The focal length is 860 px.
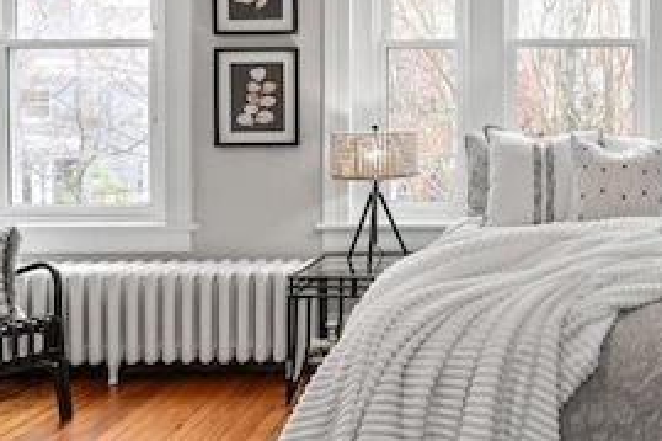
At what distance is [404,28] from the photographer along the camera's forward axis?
414 cm

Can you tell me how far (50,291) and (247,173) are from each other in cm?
97

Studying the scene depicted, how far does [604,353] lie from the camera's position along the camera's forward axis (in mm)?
1860

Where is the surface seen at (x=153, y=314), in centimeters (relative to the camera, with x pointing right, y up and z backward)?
(-74, -39, -410)

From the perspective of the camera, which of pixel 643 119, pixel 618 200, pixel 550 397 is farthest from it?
pixel 643 119

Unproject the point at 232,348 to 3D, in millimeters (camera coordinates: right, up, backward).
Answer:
(-406, -548, -4091)

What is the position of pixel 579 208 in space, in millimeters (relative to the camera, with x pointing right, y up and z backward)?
(975, 41, -3309)

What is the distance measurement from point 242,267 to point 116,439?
0.90 meters

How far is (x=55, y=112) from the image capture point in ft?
14.9

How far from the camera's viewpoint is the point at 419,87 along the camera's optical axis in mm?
4155

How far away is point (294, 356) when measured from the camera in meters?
3.86

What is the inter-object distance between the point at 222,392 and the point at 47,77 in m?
1.77

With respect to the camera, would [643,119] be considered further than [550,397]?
Yes

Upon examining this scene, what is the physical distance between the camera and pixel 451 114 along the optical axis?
13.6 ft

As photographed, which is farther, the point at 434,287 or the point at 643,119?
the point at 643,119

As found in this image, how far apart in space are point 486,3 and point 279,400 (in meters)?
2.00

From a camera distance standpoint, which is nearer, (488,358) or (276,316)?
(488,358)

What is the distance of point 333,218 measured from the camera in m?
4.20

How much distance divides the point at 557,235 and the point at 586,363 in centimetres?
58

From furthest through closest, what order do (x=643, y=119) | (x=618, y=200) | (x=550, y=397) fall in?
(x=643, y=119)
(x=618, y=200)
(x=550, y=397)

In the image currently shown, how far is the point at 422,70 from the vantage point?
414 centimetres

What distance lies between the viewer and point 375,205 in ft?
13.0

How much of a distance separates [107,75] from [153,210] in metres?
0.70
